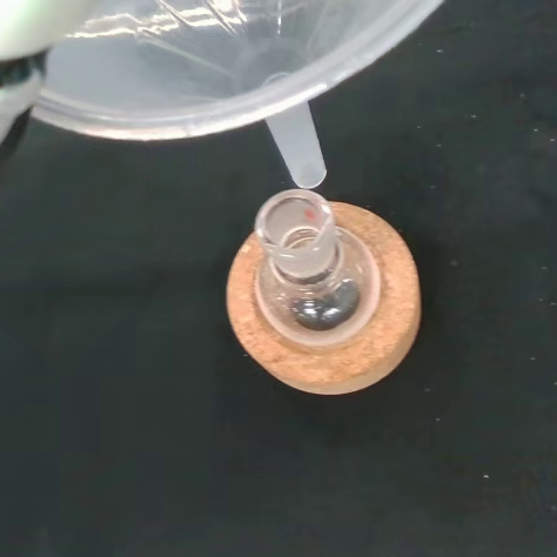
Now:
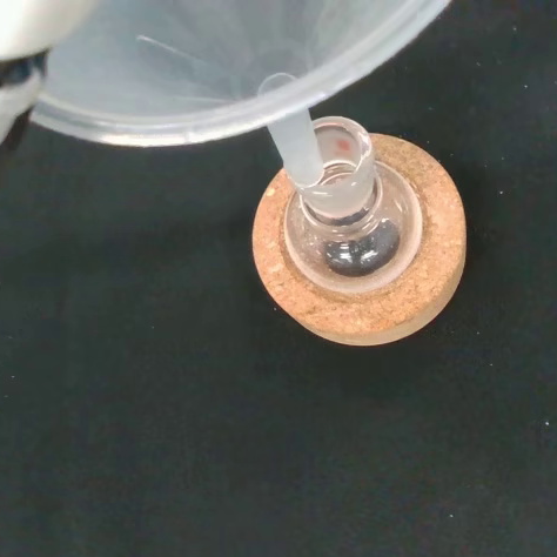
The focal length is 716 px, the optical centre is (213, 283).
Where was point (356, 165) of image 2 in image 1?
[320, 231]
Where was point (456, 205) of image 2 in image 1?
[411, 272]
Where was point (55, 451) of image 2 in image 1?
[31, 479]
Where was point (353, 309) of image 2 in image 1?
[314, 360]
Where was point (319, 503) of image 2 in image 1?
[275, 540]
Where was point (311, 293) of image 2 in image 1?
[278, 343]
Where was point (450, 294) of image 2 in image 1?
[404, 352]
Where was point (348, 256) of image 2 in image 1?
[312, 312]
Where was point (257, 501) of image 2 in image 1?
[218, 535]
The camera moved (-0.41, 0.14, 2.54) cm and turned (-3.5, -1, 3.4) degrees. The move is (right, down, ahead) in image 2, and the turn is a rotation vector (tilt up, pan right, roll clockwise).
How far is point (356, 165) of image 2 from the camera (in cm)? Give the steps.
In image 1: (320, 231)
Lens distortion: small
Without the rotation = (320, 231) rotated by (3.5, 1, -3.4) degrees = (329, 180)
Parallax in x = 329 - 356 = -27 px
Pixels from centre = 329 - 213 = 116 px
Depth = (focal length * move right - pixels from centre * move ahead) / parallax = (716 * (-0.41) - 116 * 2.54) / (-27) = (-293.56 - 294.64) / (-27) = -588.2 / (-27) = 21.8 cm
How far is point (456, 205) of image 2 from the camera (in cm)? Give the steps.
In image 1: (411, 272)
Lens distortion: small
Without the rotation = (411, 272) rotated by (3.5, 1, -3.4) degrees = (423, 216)
Parallax in x = 423 - 456 = -33 px
Pixels from centre = 423 - 213 = 210 px
Depth = (focal length * move right - pixels from centre * move ahead) / parallax = (716 * (-0.41) - 210 * 2.54) / (-33) = (-293.56 - 533.4) / (-33) = -826.96 / (-33) = 25.1 cm
